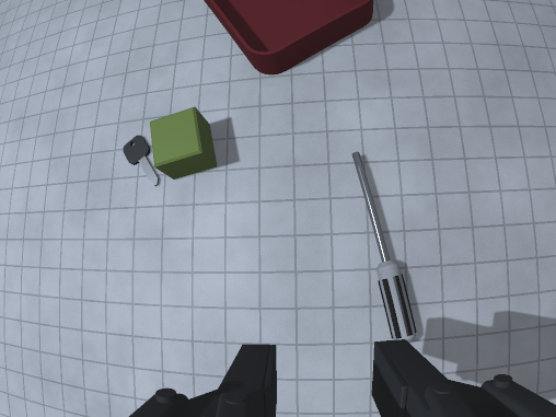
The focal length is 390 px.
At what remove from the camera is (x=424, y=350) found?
22.3 cm

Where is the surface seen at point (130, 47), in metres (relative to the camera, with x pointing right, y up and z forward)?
(-0.128, 0.139, 0.305)

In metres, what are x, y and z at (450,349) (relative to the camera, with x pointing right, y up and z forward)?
(0.108, -0.089, 0.220)

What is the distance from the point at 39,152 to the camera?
0.988ft

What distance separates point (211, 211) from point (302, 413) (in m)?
0.146

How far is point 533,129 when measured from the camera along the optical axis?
0.774ft

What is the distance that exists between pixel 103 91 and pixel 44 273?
0.159m

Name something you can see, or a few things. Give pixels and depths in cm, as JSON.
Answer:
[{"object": "cube", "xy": [183, 143], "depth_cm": 23.9}, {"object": "key", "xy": [140, 155], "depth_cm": 27.7}, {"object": "screwdriver", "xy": [387, 271], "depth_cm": 22.2}]

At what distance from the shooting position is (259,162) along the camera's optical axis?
0.264 metres

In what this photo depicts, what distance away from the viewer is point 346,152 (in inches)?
10.05

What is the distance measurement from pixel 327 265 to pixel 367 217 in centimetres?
3.9

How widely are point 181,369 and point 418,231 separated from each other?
181 millimetres

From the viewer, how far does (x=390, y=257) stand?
238 mm

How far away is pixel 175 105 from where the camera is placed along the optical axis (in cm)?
28.4

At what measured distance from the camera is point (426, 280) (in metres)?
0.231
